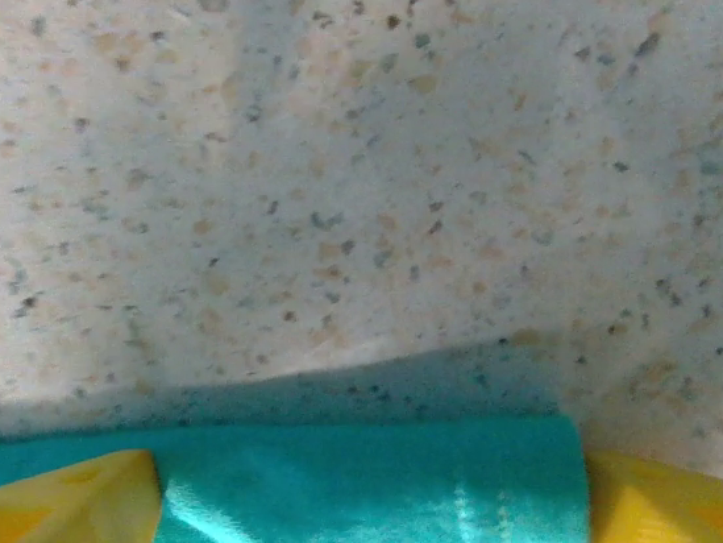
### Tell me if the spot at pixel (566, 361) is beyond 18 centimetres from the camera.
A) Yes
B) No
B) No

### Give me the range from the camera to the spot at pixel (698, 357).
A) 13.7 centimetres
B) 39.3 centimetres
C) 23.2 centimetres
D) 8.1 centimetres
D) 8.1 centimetres

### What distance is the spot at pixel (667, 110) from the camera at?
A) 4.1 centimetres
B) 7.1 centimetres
B) 7.1 centimetres

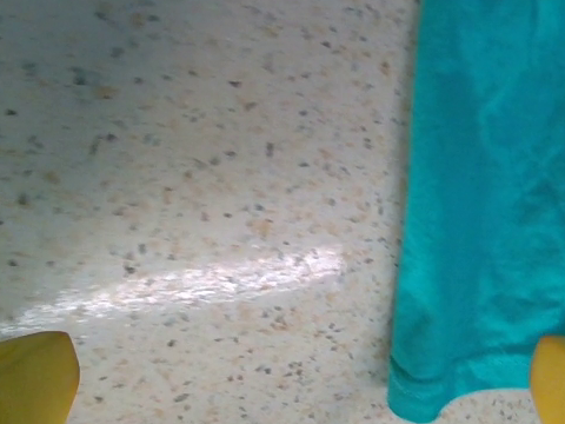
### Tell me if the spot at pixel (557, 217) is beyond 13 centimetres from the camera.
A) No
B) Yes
B) Yes

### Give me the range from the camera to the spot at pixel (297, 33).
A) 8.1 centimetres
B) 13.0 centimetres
B) 13.0 centimetres

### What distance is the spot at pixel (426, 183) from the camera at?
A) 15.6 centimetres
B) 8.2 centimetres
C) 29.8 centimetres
A) 15.6 centimetres

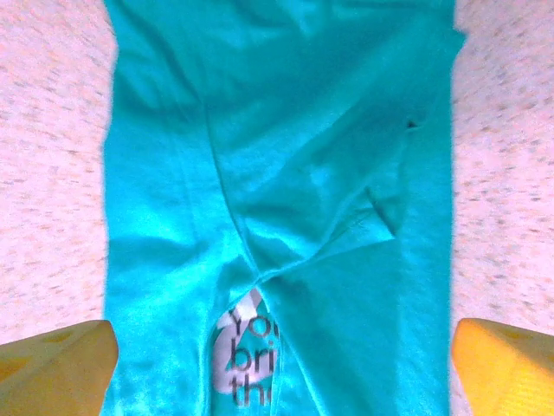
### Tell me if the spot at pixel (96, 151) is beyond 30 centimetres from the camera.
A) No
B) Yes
A) No

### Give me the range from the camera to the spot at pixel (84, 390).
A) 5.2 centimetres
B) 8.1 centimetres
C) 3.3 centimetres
B) 8.1 centimetres

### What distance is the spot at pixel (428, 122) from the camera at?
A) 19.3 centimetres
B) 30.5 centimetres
A) 19.3 centimetres

